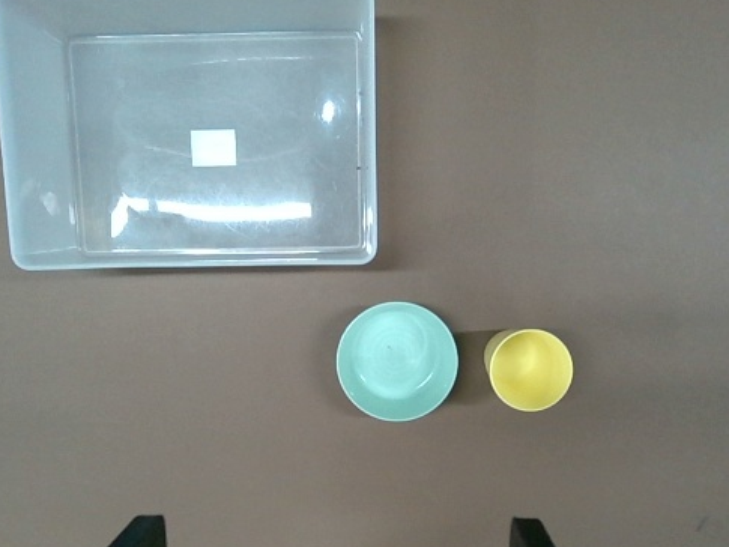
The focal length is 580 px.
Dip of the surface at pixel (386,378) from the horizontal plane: 3 deg
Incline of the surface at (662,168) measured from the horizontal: 0 deg
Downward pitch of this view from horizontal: 88 deg
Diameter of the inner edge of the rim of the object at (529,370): 70 mm
